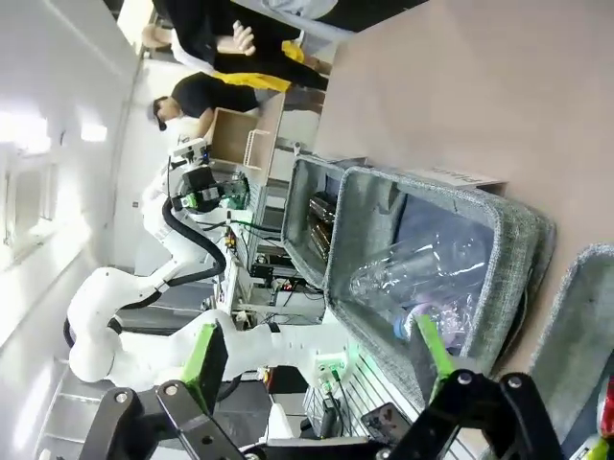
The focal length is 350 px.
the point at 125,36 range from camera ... 11.8ft.
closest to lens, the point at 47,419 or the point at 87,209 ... The point at 47,419.
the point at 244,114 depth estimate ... 8.3ft.
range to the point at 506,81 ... 1.1ft.
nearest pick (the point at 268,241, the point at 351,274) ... The point at 351,274.
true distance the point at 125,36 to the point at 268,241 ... 12.0ft.
